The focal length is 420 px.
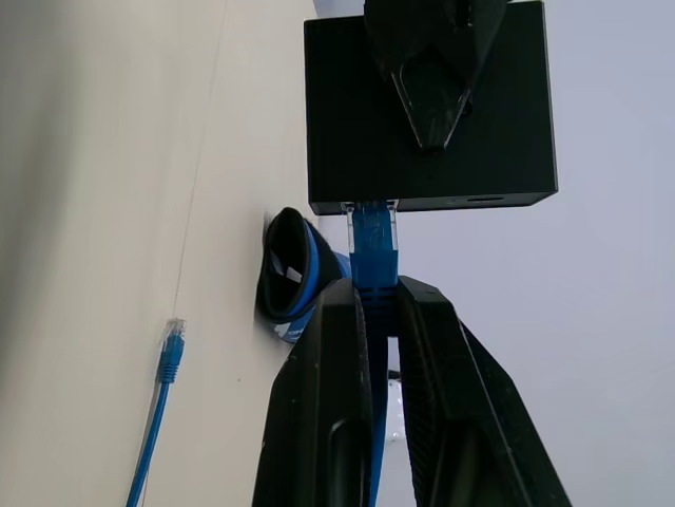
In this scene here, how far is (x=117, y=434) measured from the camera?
0.751ft

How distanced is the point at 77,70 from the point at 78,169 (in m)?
0.052

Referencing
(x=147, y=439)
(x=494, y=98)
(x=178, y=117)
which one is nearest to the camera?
(x=494, y=98)

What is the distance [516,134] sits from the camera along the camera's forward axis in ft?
0.283

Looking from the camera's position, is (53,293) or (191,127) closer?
(53,293)

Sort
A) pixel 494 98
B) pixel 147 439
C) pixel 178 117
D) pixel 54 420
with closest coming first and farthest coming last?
pixel 494 98 < pixel 54 420 < pixel 147 439 < pixel 178 117

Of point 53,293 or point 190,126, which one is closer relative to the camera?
point 53,293

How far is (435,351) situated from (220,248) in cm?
31.3

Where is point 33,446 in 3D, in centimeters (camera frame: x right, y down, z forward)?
(-13.1, 8.4, 18.0)

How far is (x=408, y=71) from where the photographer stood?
0.085 metres

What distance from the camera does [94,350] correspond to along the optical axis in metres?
0.217

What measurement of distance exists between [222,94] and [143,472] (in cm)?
30.4

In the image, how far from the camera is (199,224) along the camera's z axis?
328mm

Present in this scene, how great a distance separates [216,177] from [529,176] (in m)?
0.310

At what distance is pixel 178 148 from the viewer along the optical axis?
306 millimetres

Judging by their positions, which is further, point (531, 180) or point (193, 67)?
point (193, 67)

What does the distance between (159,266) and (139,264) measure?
0.80 inches

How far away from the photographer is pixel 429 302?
80 mm

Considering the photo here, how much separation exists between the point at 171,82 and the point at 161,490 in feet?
0.904

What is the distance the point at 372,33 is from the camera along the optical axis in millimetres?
87

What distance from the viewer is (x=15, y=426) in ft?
0.566

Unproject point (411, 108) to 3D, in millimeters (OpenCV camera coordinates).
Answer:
(16, -29, 85)

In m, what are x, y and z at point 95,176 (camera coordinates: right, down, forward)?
(-0.129, -0.041, 0.225)
